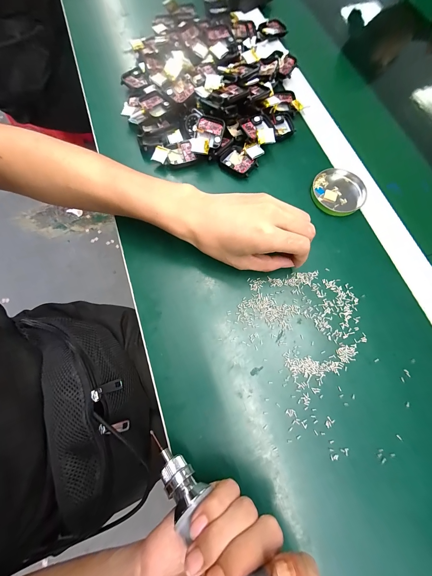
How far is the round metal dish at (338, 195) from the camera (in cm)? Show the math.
Edge pixels: (310, 192), (367, 192)
True size: about 7.2 cm
Apparent size = 367 - 310 = 57 px
Focal length: about 240 px
Distance = focal length * true size / apparent size = 240 * 7.2 / 57 = 30.3 cm
